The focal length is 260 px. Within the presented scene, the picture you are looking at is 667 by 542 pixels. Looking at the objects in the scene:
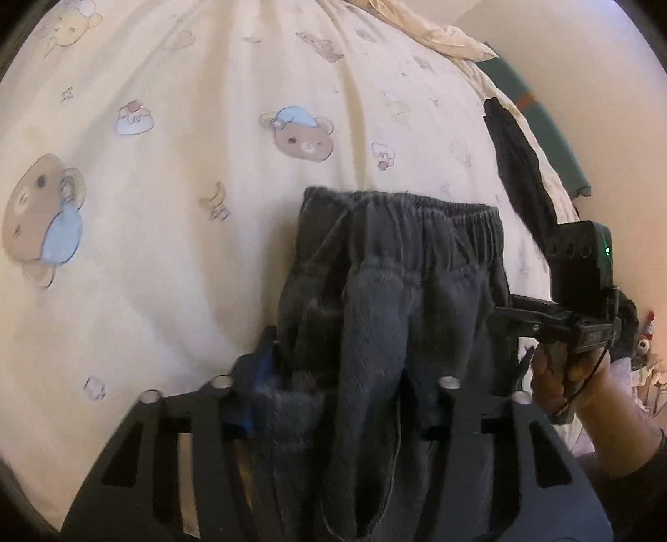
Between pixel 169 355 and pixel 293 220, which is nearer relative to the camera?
pixel 169 355

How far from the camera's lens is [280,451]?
7.7cm

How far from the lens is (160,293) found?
0.088 metres

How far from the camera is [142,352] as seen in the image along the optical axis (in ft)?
0.248

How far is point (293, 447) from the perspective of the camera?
0.256 ft

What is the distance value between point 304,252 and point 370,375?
0.208 feet

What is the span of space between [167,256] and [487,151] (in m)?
0.466

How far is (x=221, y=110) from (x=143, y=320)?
0.122 meters

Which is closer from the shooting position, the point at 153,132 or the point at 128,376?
the point at 128,376

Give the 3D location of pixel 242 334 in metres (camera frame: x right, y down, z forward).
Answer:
(-0.039, 0.029, 0.103)

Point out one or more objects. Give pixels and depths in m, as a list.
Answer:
- pants [388,317]: 0.098 m

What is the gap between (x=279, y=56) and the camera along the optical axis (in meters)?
0.162

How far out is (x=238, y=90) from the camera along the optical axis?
131mm

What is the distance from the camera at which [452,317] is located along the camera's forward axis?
0.379 feet

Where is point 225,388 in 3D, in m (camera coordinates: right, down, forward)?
(-0.036, 0.040, 0.074)

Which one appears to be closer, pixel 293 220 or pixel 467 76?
pixel 293 220

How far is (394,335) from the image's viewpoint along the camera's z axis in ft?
0.319

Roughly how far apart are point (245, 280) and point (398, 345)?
71 mm
